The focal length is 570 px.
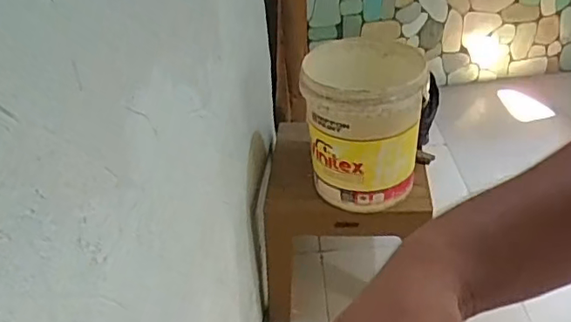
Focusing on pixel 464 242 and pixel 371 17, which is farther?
pixel 371 17

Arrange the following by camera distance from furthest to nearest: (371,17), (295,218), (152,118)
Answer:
(371,17) > (295,218) > (152,118)

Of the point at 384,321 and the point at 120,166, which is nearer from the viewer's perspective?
the point at 384,321

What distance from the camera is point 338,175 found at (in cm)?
142.3

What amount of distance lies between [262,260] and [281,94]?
0.568m

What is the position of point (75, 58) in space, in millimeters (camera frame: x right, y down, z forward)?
(-224, -109, 604)

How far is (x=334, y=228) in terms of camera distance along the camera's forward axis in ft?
5.099

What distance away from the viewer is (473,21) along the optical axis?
2.642 meters

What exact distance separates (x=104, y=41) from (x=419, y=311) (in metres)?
0.564

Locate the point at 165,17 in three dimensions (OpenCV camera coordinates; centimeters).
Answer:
(-19.1, -22.8, 89.8)

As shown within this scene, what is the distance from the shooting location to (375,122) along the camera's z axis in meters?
1.286

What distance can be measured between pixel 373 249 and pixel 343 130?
72.1cm

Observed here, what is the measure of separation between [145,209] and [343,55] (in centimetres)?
81.5

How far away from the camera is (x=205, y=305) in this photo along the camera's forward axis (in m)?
1.145

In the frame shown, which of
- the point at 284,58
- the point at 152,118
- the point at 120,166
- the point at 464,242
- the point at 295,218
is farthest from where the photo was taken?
the point at 284,58

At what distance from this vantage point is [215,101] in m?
1.145

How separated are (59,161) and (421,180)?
1158 mm

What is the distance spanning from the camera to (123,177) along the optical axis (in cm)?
74.0

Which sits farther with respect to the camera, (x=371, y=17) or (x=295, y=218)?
(x=371, y=17)

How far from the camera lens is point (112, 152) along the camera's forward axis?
711 mm

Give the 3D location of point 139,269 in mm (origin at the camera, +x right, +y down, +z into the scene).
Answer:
(-203, 151, 788)

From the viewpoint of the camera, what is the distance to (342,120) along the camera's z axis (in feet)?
4.279

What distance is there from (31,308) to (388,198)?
41.84 inches
